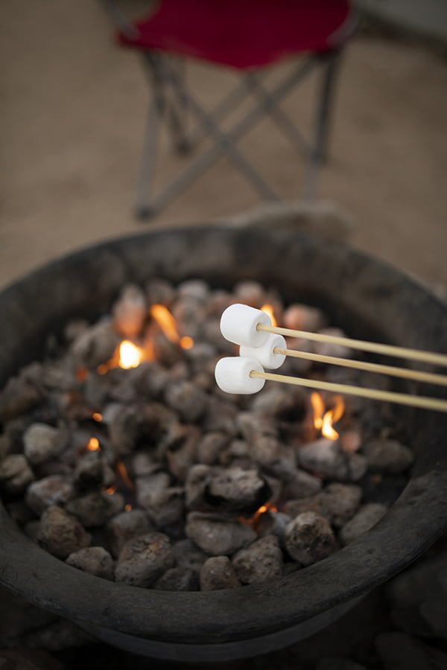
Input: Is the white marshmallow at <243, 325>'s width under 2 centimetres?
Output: Nope.
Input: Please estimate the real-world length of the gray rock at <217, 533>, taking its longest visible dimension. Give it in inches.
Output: 2.1
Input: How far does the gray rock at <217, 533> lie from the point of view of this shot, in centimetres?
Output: 77.3
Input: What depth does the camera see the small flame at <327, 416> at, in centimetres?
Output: 87.9
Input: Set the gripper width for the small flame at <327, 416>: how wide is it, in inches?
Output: 1.0
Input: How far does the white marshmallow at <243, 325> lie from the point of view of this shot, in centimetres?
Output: 64.0
